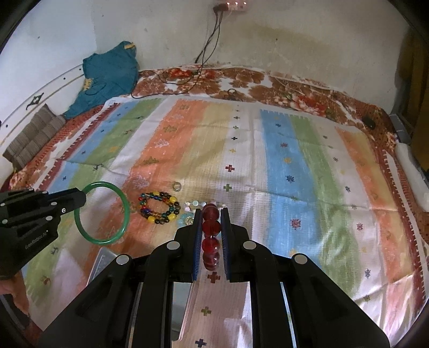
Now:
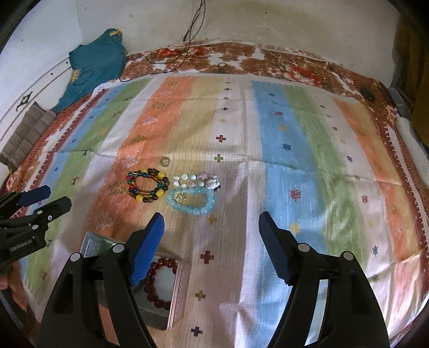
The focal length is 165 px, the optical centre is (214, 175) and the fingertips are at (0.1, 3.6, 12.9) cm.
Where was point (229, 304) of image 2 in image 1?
[233, 319]
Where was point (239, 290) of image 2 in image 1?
[242, 307]
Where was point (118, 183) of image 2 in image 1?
[130, 202]
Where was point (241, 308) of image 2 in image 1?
[243, 323]
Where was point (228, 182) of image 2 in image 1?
[235, 210]
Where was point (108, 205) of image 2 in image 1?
[119, 223]
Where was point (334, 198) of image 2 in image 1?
[331, 227]
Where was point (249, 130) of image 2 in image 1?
[256, 161]
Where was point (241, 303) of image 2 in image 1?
[244, 319]
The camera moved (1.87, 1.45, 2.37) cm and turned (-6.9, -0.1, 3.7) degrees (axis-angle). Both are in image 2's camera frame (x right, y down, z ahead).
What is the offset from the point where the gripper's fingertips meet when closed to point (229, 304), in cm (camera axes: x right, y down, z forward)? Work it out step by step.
Same point in image 1: (233, 319)
Lens distortion: too large to triangulate
Depth by eye ≈ 15.1 cm
Right of the camera ≈ 1.8 cm
Down from the camera ≈ 15.4 cm
Offset = (right, down, depth) - fingertips = (1.8, 15.4, 15.1) - (0.1, 3.6, 12.9) = (1.7, 11.8, 2.2) cm
Would closing now pinch that exact spot? no
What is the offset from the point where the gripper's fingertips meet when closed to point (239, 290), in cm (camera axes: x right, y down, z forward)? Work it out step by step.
Same point in image 1: (242, 307)
Lens distortion: too large to triangulate
Depth by eye ≈ 16.2 cm
Right of the camera ≈ 3.0 cm
Down from the camera ≈ 14.0 cm
Offset = (right, down, depth) - fingertips = (3.0, 14.0, 16.2) - (0.1, 3.6, 12.9) = (2.9, 10.4, 3.3) cm
Would closing now pinch that exact spot? no
